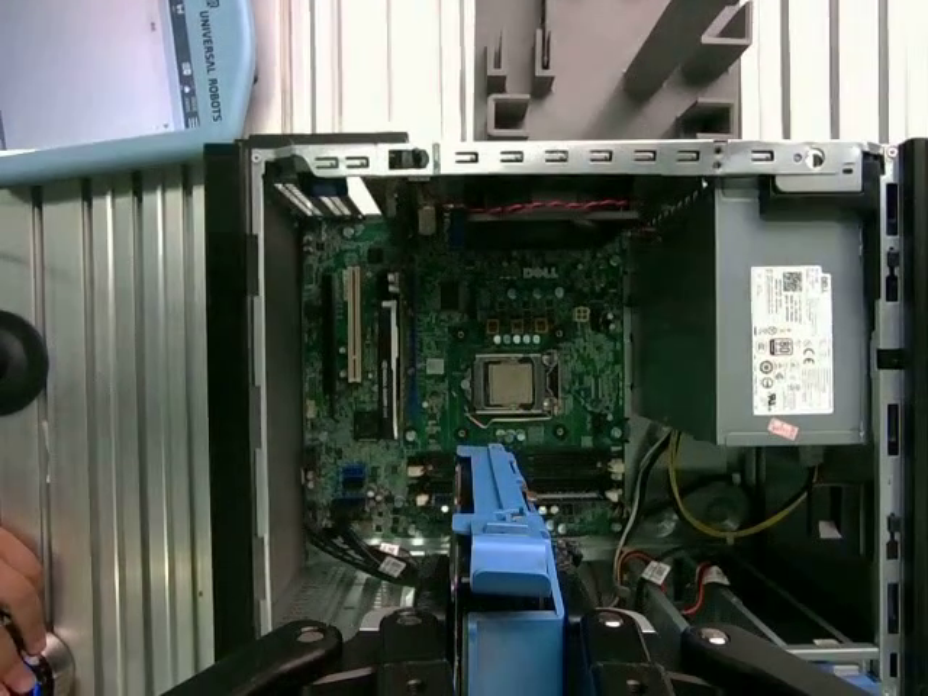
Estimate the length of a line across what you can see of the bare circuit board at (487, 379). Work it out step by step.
Actual size: about 24.2 cm
Edges: (305, 379), (622, 379)
Size in pixels = 622 - 305 = 317 px
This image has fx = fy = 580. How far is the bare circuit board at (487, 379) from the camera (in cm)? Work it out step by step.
Depth = focal length * actual size / size in pixels = 580 * 24.2 / 317 = 44.3 cm
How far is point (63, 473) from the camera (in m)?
0.455
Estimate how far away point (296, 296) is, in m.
0.415
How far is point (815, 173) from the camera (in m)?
0.283
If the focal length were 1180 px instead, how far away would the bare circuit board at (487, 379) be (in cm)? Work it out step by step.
Depth = focal length * actual size / size in pixels = 1180 * 24.2 / 317 = 90.1 cm
